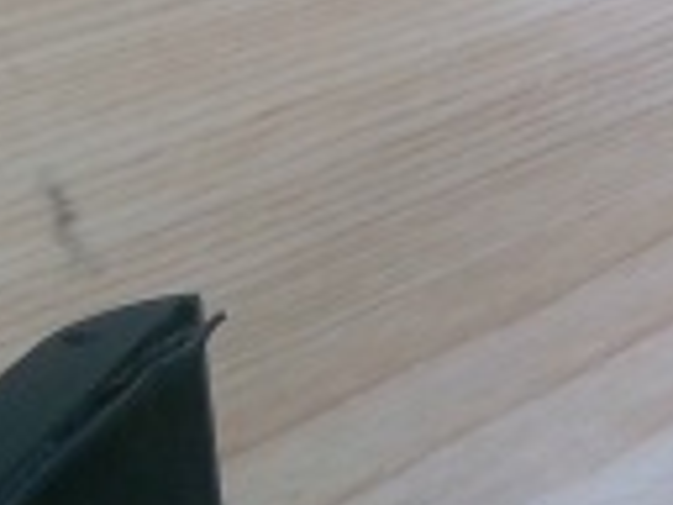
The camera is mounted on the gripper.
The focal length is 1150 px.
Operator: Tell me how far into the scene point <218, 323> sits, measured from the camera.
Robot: 14.1 cm
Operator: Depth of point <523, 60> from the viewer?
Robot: 16.0 cm
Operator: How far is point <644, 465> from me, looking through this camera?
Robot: 12.4 cm
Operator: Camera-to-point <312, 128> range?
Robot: 15.8 cm
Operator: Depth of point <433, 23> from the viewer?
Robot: 16.6 cm
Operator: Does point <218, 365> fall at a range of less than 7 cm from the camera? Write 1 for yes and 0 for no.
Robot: 0
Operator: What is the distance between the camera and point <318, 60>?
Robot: 16.5 cm
